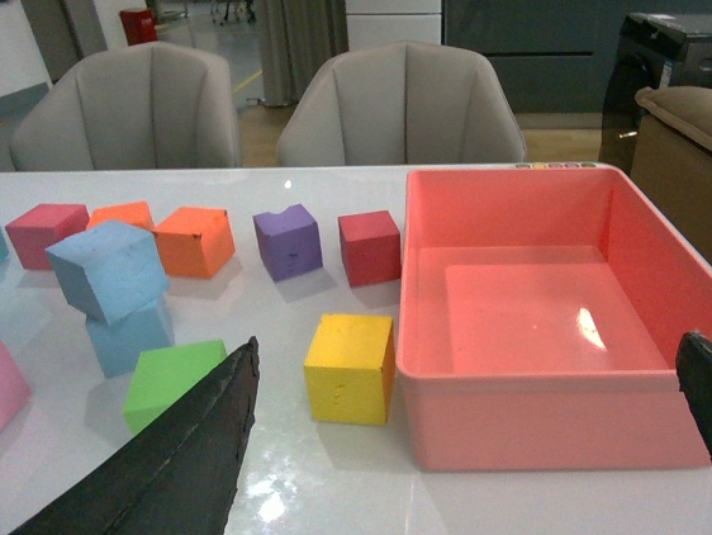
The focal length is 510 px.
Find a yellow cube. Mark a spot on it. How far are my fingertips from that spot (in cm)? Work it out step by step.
Where the fingertips would meet: pixel (446, 350), depth ≈ 10.0 cm
Yellow cube: pixel (351, 365), depth ≈ 37.3 cm
Forward = object depth - fingertip depth = 37.3 - 10.0 = 27.3 cm
Right of the fingertips ≈ -4.8 cm
Down from the fingertips ≈ 7.3 cm
Distance = √(forward² + right² + down²) = √(27.3² + (-4.8)² + 7.3²) = 28.7 cm
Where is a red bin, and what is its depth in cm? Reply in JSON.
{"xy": [570, 402], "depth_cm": 31.7}
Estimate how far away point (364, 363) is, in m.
0.37
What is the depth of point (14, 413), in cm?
41.7
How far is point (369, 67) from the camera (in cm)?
104.8
